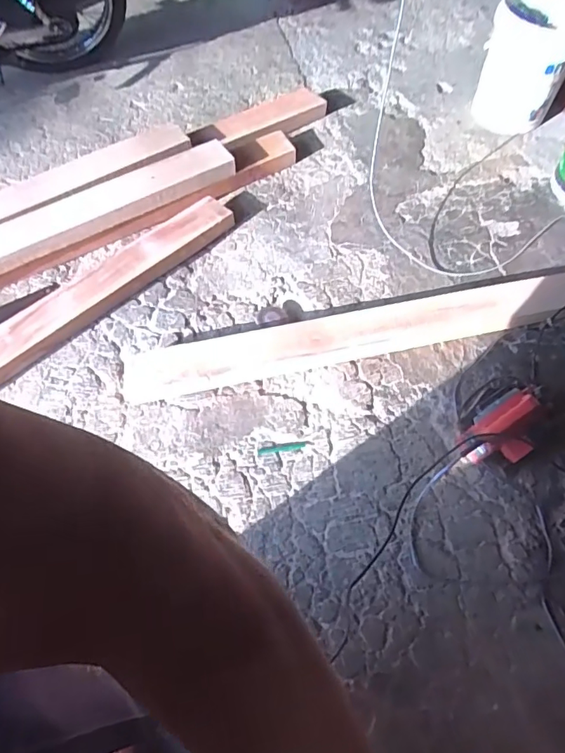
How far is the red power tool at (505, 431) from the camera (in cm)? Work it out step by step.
Edge pixels: (462, 460), (534, 394)
Actual size parallel to the image plane ≈ 23.2 cm
Apparent size = √((534 - 462)² + (460 - 394)²) = 98 px
Focal length ≈ 510 px
Depth = focal length · actual size / apparent size = 510 · 23.2 / 98 = 120.7 cm
